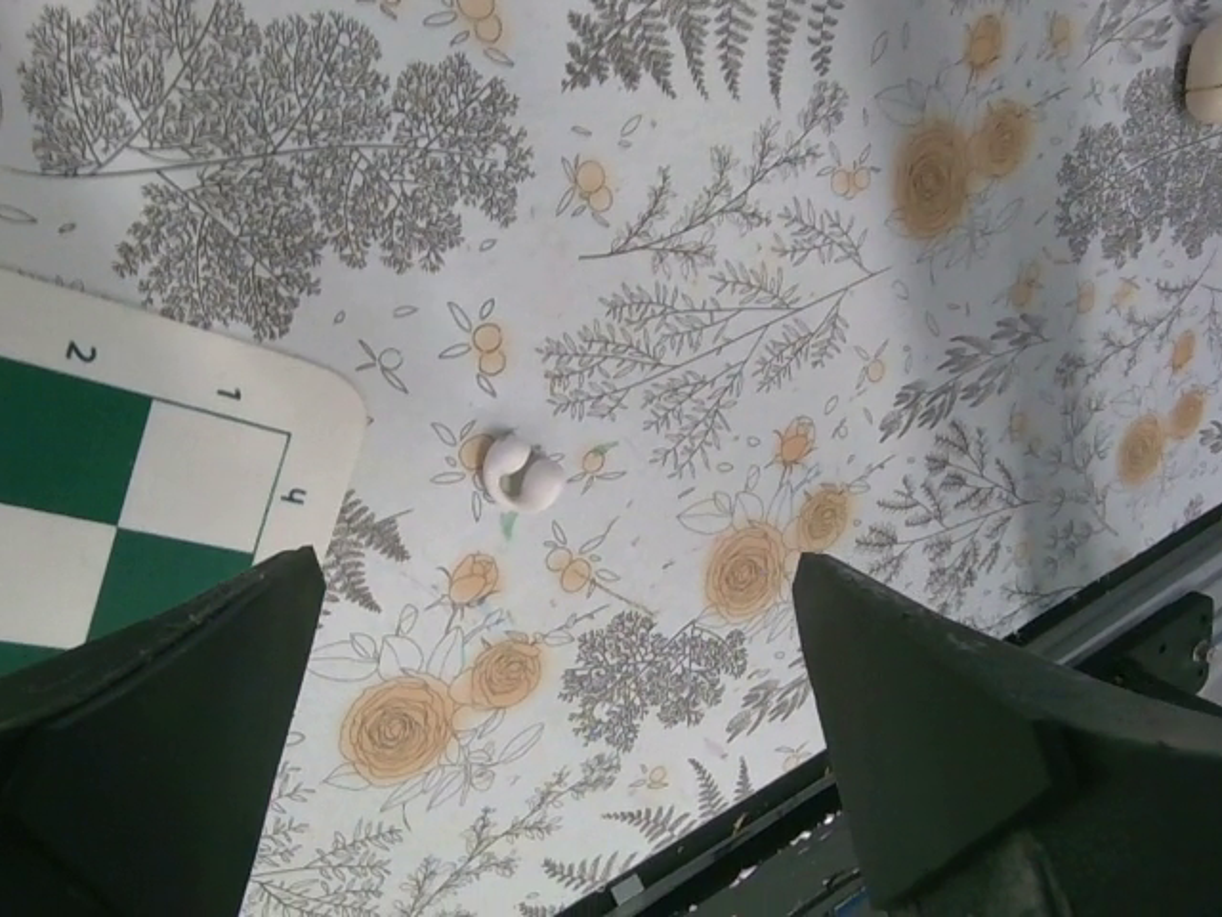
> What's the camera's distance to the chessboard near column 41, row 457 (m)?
about 0.213 m
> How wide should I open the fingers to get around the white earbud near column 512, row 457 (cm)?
about 2.7 cm
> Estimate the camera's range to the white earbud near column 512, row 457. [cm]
about 26.5 cm
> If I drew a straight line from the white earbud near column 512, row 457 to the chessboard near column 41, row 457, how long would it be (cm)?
about 13.1 cm
